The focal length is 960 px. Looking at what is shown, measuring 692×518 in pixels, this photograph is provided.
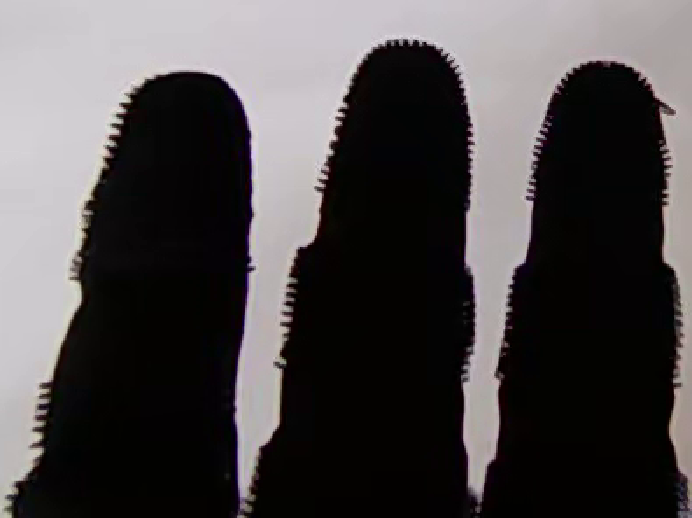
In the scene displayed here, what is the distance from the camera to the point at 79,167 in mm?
495

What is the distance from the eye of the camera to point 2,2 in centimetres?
46.2

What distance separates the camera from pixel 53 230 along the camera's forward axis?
1.636 feet

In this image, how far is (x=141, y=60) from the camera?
0.488m

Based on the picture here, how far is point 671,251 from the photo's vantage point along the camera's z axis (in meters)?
0.587
